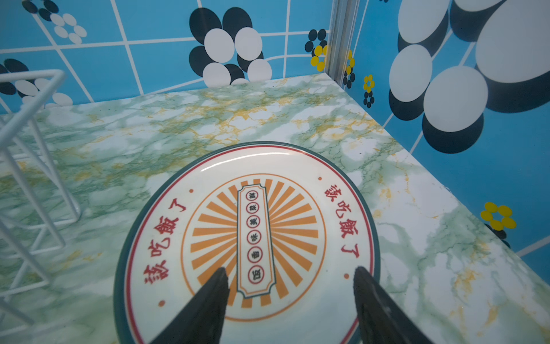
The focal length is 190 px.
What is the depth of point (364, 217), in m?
0.152
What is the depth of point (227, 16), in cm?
35.1
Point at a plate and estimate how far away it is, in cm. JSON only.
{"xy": [260, 210], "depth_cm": 16.7}
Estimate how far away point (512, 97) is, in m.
0.201
